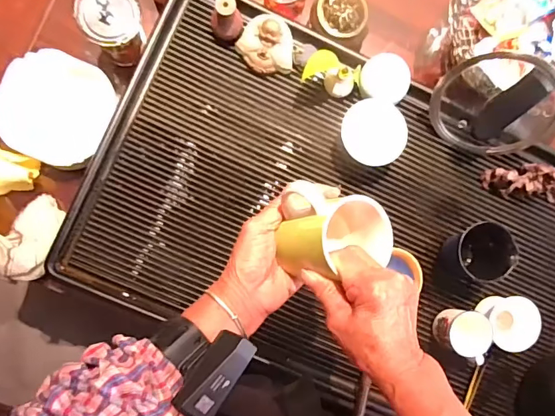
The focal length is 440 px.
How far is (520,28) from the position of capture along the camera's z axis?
0.640 m

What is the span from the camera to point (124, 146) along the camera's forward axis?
0.654 meters

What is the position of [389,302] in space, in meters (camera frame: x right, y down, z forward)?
(0.087, 0.073, 0.329)

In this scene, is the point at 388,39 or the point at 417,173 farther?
the point at 388,39

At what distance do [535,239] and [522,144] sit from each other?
0.148 meters

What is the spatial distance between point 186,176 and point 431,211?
37.9cm

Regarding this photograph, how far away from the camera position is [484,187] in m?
0.677

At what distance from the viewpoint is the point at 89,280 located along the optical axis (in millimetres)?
635

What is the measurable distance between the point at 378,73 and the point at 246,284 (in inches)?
16.38

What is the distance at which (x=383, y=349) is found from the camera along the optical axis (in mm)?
325

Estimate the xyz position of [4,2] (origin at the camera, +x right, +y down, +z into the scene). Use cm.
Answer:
(-40.6, -30.1, 72.0)

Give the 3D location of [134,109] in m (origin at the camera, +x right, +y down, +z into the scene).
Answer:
(-0.203, -0.137, 0.663)

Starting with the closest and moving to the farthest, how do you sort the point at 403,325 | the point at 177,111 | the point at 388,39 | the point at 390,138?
the point at 403,325, the point at 390,138, the point at 177,111, the point at 388,39

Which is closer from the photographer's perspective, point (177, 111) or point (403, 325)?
point (403, 325)

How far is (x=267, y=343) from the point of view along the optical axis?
637mm

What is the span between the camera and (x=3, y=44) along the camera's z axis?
28.23 inches

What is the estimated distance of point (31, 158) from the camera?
670 mm

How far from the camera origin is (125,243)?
2.145ft

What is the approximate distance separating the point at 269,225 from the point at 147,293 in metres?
0.332

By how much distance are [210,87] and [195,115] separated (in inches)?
1.81

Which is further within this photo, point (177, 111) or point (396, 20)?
point (396, 20)

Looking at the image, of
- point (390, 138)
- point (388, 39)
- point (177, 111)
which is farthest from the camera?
point (388, 39)

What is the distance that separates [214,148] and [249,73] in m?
0.123
